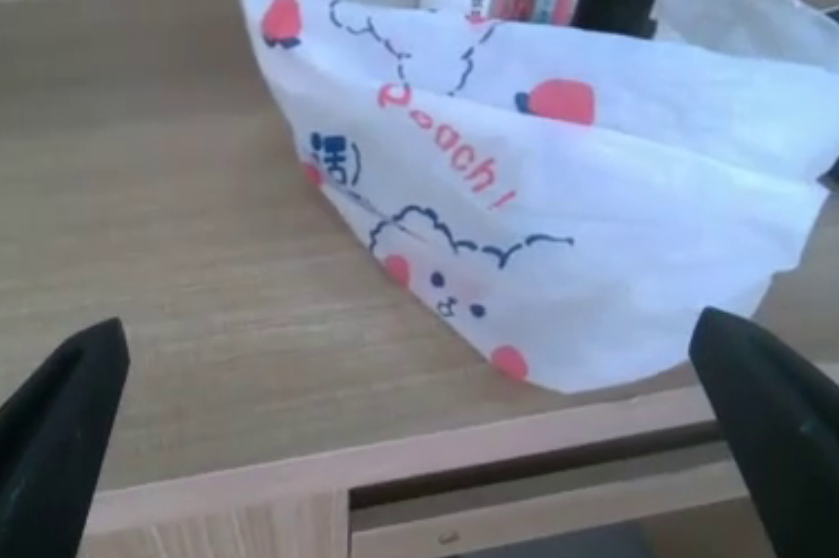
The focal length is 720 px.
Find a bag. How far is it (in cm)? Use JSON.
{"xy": [567, 171], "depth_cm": 26.8}
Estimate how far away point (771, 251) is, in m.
0.27
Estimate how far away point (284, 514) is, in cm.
33.4
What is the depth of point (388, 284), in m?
0.35
